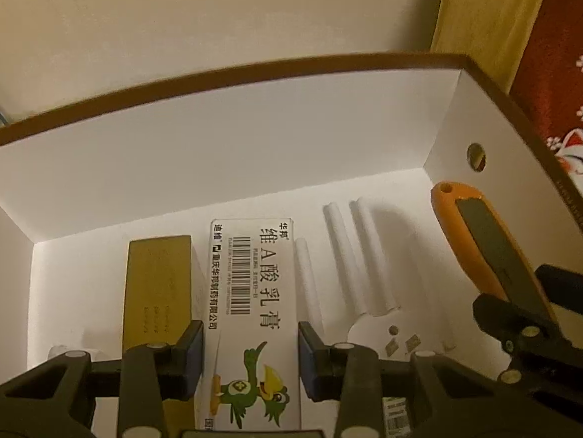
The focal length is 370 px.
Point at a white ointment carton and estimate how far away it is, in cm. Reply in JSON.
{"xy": [252, 281], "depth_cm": 15.0}
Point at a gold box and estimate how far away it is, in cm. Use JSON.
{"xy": [159, 281], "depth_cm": 18.2}
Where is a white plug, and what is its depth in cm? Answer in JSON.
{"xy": [387, 336], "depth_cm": 18.8}
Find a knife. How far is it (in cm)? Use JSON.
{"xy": [481, 241], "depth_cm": 15.3}
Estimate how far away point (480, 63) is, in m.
0.214
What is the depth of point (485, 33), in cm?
19.9
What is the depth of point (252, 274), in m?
0.152
